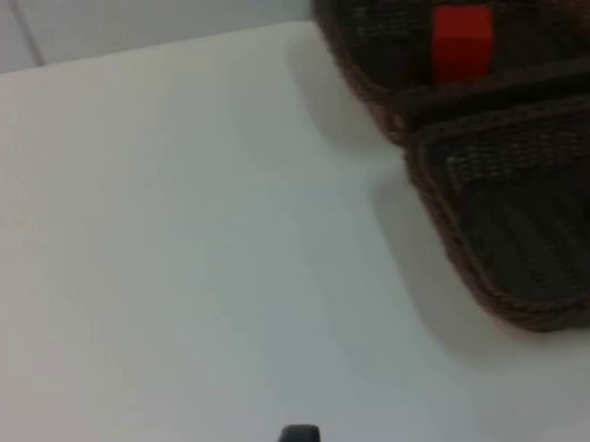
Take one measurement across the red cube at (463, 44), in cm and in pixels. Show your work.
True size ≈ 5.0 cm
Endpoints: (434, 44), (493, 44)
Size in the image = 493 − 434 = 59 px
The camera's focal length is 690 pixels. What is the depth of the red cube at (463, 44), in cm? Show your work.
Distance from the camera = focal length × true size / size in the image = 690 × 5.0 / 59 = 58.5 cm
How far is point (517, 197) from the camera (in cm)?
54.3
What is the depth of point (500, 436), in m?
0.43
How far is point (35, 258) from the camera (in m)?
0.53
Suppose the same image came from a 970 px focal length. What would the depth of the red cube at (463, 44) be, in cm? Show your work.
Distance from the camera = focal length × true size / size in the image = 970 × 5.0 / 59 = 82.2 cm
